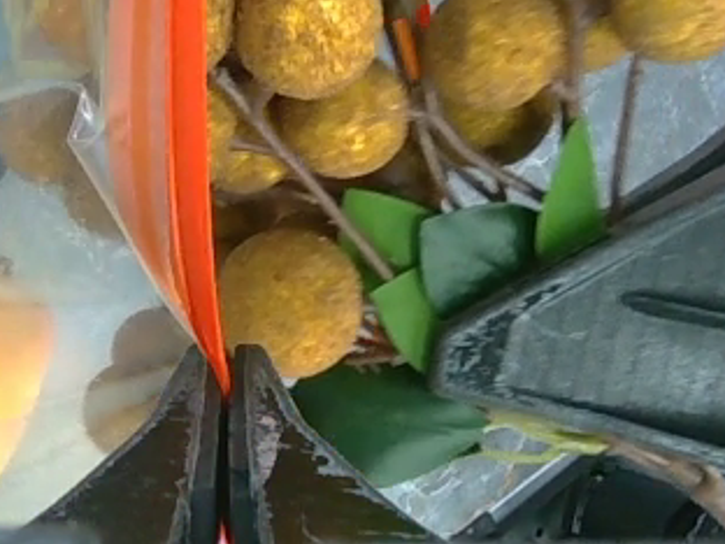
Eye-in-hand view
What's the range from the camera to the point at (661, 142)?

roughly 23.1 inches

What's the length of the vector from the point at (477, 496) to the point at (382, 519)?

roughly 17.6 inches

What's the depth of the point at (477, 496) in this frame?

roughly 20.2 inches

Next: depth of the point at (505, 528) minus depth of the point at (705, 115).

roughly -3.7 inches

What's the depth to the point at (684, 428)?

roughly 6.5 inches

